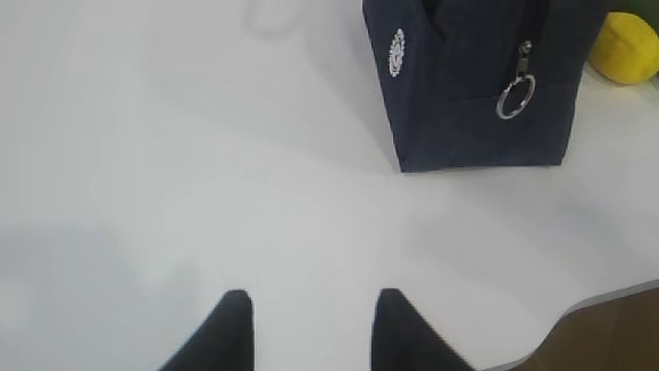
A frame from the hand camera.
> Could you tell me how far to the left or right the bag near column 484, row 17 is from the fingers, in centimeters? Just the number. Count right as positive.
9.7
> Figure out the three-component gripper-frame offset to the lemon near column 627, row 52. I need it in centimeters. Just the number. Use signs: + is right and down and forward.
(25.2, -1.1, 35.4)
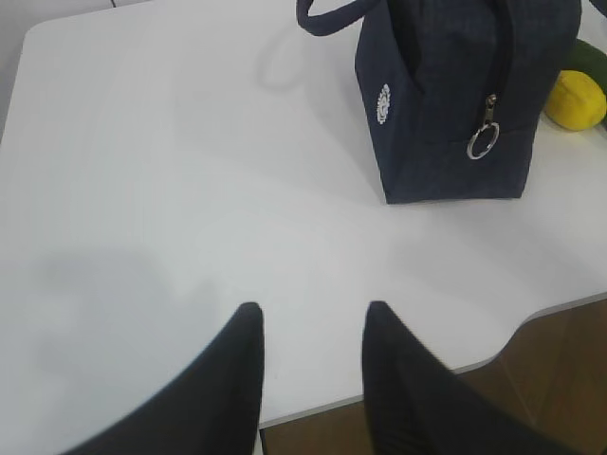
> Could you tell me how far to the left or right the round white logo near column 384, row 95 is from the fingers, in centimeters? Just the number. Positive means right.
6.6
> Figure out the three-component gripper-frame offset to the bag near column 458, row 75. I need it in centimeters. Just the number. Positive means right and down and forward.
(9.8, -4.9, 22.1)
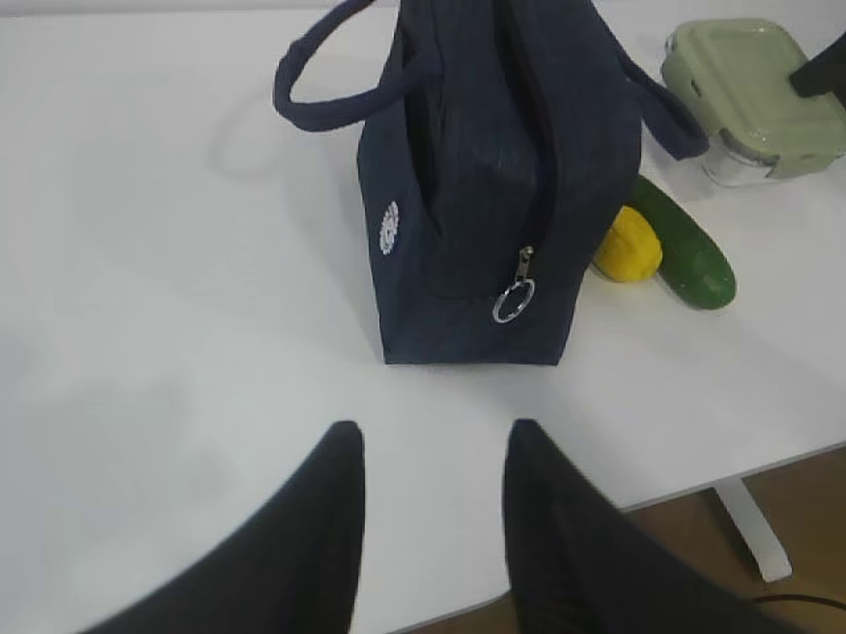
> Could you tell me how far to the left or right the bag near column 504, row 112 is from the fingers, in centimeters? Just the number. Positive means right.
3.5
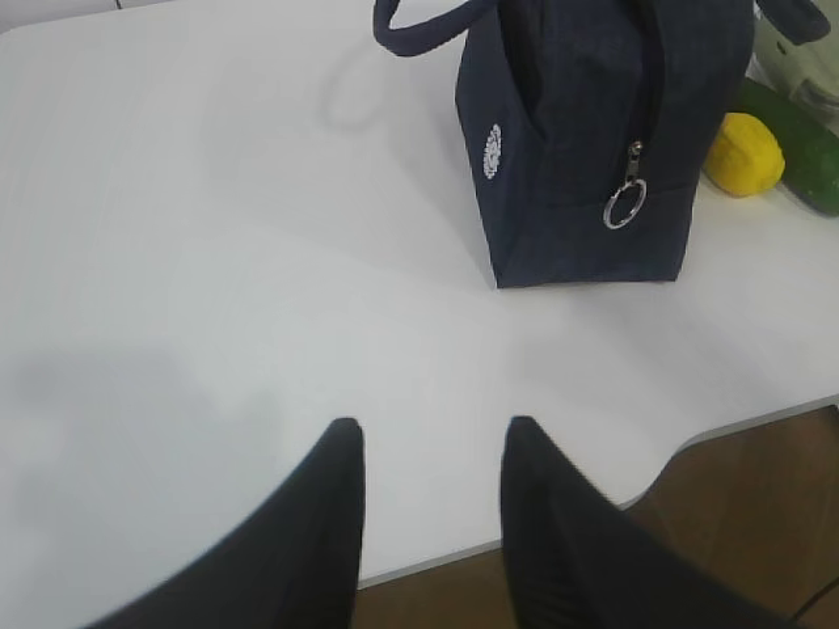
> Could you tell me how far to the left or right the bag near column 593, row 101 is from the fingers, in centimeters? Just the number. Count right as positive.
7.9
